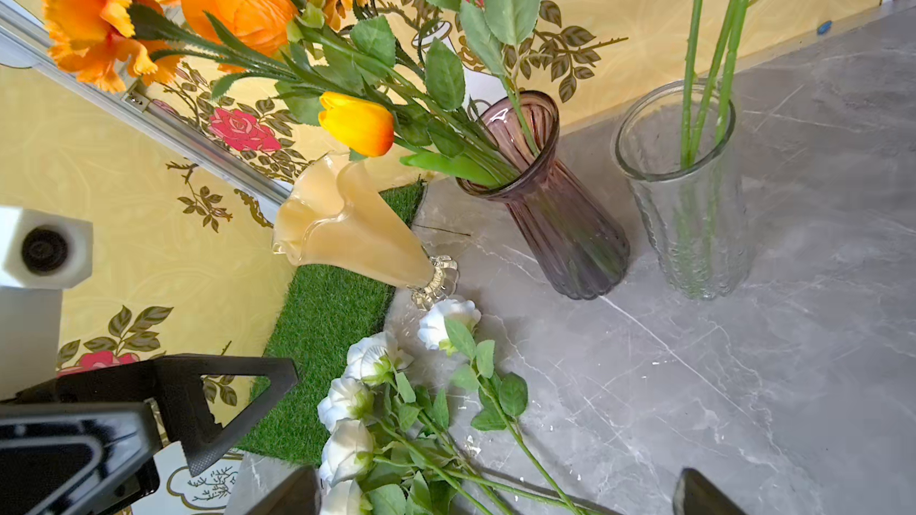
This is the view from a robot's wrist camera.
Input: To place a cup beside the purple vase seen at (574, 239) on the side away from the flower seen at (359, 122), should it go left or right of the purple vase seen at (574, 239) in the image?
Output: right
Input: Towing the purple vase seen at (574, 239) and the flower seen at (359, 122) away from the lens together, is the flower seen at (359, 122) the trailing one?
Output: yes
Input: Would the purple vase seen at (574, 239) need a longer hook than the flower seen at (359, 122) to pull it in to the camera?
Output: yes
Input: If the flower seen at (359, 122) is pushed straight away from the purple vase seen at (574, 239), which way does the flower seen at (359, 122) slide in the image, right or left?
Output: left
